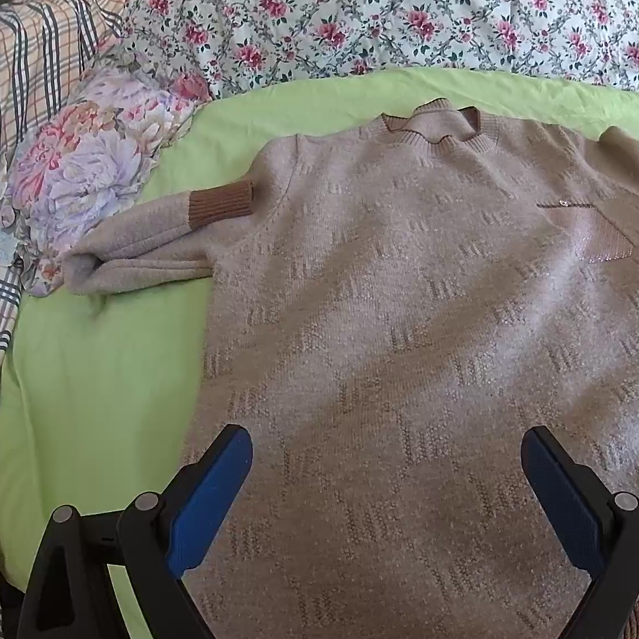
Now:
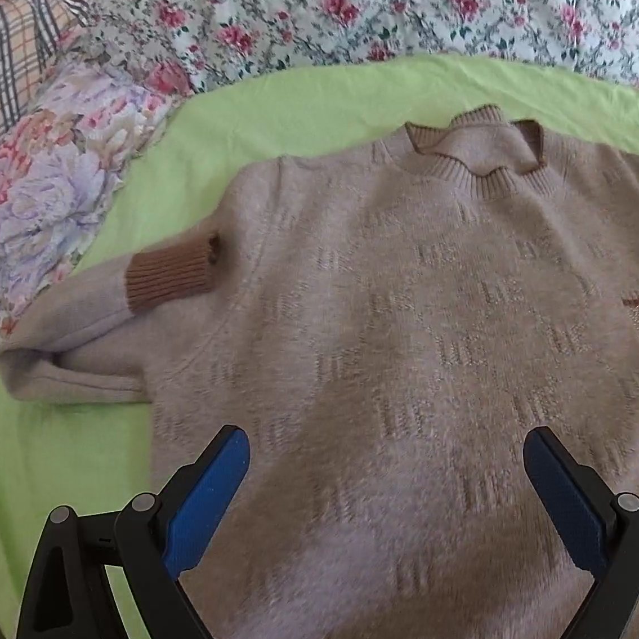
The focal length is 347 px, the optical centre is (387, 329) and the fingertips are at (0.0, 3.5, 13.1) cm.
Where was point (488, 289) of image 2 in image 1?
[439, 197]
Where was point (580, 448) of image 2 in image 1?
[506, 267]
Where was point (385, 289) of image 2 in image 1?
[372, 200]
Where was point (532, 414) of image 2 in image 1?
[472, 251]
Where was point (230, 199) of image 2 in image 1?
[262, 158]
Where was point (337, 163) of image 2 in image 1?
[334, 139]
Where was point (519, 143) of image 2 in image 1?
[462, 121]
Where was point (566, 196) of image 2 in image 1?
[497, 153]
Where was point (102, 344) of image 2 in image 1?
[163, 248]
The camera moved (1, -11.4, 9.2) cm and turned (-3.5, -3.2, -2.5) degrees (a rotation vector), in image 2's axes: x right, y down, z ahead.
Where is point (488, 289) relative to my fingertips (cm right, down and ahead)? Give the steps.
Same point in image 1: (439, 197)
Lens distortion: too large to triangulate
Depth by eye ≈ 19.4 cm
Right of the camera ≈ 5.8 cm
Down from the camera ≈ -2.3 cm
From the fingertips = (right, down, depth) − fingertips = (5.8, -2.3, 19.4) − (0.0, 3.5, 13.1) = (5.8, -5.8, 6.3) cm
Between the fingers? no
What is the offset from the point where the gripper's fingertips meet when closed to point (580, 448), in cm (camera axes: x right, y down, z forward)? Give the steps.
Same point in image 1: (506, 267)
Lens distortion: too large to triangulate
Depth by eye ≈ 13.8 cm
Right of the camera ≈ 9.1 cm
Down from the camera ≈ 5.6 cm
From the fingertips = (right, down, depth) − fingertips = (9.1, 5.6, 13.8) − (0.0, 3.5, 13.1) = (9.1, 2.1, 0.7) cm
Between the fingers? no
